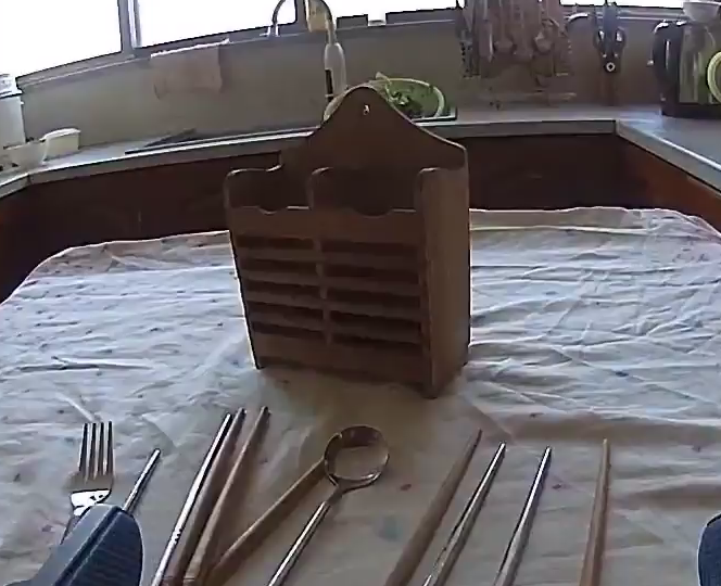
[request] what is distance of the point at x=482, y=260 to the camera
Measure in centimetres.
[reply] That's 64.1 cm.
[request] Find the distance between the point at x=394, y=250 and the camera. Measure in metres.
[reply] I'd say 0.391 m.
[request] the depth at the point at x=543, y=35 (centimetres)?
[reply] That's 163.5 cm.
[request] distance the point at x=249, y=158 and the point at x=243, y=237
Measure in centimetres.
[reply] Approximately 107.9 cm.
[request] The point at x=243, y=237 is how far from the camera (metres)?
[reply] I'd say 0.444 m.
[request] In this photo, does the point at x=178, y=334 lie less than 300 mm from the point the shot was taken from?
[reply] No
